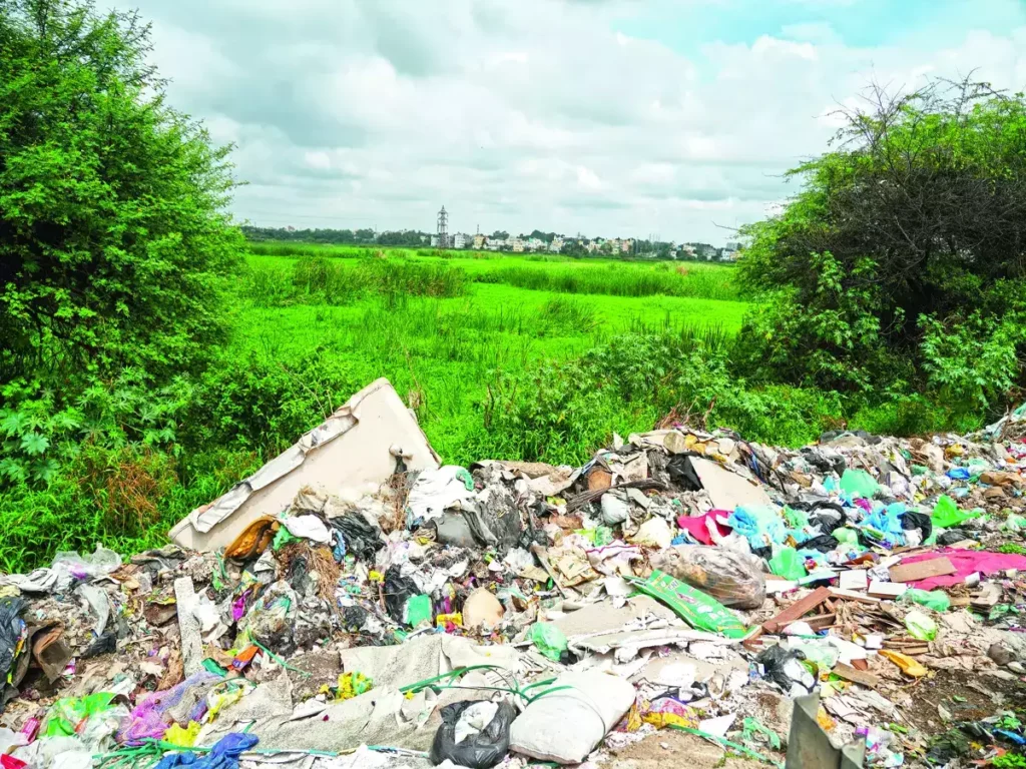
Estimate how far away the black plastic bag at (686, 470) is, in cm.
569.1
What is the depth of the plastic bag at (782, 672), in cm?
321.5
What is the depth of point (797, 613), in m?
3.91
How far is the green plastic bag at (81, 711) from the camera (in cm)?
334.2
